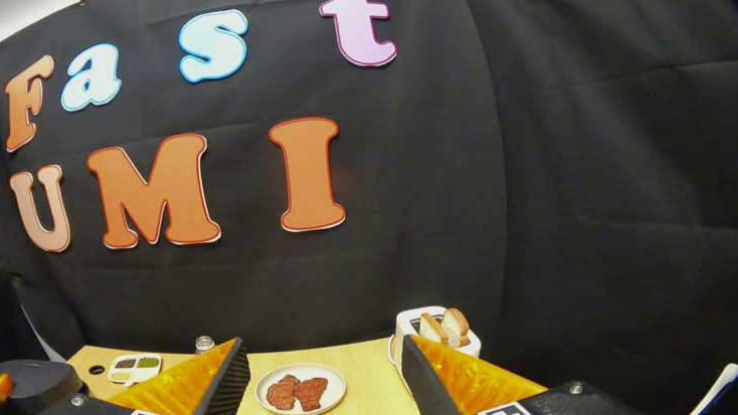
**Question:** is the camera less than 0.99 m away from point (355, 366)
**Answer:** Yes

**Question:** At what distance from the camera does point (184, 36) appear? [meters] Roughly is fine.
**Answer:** 0.62 m

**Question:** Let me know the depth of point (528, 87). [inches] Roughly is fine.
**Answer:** 29 in

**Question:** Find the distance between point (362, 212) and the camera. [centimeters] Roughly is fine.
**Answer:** 78 cm

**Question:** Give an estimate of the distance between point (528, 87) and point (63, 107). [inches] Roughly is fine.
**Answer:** 51 in

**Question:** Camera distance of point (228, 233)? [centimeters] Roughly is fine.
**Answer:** 72 cm

